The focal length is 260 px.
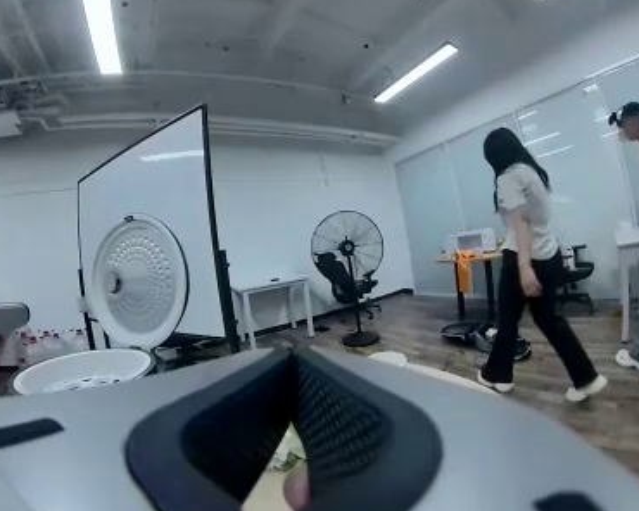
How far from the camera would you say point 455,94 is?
3177 mm

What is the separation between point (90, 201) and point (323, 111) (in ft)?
11.68

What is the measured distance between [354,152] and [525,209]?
11.624 ft

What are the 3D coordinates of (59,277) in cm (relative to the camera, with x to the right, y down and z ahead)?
(-290.2, 34.2, 214.6)

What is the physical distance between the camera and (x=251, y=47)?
2.64m

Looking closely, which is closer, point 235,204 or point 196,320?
point 196,320

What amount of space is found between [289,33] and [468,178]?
10.196 ft

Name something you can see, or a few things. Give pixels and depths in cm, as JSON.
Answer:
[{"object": "steamer tray", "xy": [82, 372], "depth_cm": 36.1}]

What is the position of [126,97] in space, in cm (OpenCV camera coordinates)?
(-234.4, -188.8, 231.7)

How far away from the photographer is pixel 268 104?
10.840ft

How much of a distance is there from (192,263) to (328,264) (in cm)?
256.3

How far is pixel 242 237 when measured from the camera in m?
3.27

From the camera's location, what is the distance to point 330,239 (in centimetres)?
285.1

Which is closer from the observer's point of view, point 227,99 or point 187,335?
point 187,335

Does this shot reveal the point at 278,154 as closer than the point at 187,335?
No

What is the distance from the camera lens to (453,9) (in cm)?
210.9

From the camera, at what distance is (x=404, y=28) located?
2473 millimetres

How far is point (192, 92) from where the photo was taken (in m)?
2.74
